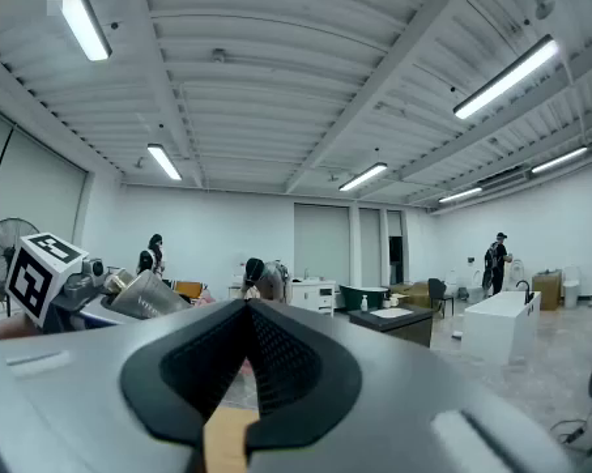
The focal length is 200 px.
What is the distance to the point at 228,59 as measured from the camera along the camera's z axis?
1.223m

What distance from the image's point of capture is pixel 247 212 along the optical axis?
4.404 metres

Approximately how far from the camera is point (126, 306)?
160 mm

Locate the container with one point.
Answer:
(144, 295)

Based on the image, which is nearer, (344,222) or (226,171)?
(226,171)

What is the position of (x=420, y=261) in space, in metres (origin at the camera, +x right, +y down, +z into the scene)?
(3.675, 0.806, 5.675)

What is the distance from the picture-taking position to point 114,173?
9.906 feet

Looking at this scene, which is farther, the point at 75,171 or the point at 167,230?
the point at 167,230

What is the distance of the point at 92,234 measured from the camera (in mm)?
2590

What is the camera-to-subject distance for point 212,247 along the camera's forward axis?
4082 millimetres

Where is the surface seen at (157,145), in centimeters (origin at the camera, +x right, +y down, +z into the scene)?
(-163.7, -108.1, 183.7)

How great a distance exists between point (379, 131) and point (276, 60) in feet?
5.614

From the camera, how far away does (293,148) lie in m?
2.848

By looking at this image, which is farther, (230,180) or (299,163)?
(230,180)

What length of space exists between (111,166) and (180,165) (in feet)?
5.660

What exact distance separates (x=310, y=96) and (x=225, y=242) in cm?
338.6

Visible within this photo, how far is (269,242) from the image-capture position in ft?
14.750

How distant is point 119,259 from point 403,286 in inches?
263.13
